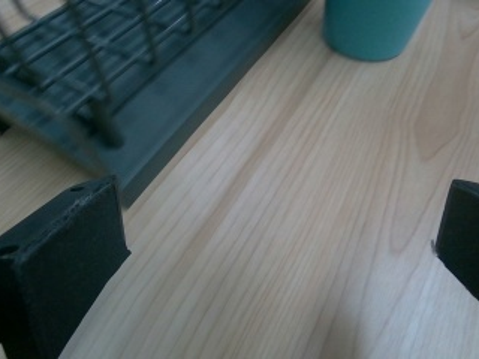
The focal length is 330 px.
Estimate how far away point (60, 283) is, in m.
0.063
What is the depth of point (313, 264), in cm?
13.9
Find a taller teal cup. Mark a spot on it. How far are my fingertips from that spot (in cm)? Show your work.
Where the fingertips would meet: at (277, 201), depth ~ 11.4 cm
Taller teal cup: at (370, 26), depth ~ 19.5 cm
Forward = object depth - fingertip depth = 19.5 - 11.4 = 8.1 cm
Right of the fingertips ~ 6.3 cm
Down from the fingertips ~ -10.0 cm
Total distance = sqrt(forward**2 + right**2 + down**2) = sqrt(8.1**2 + 6.3**2 + (-10.0)**2) = 14.3 cm
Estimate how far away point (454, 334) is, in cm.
12.3
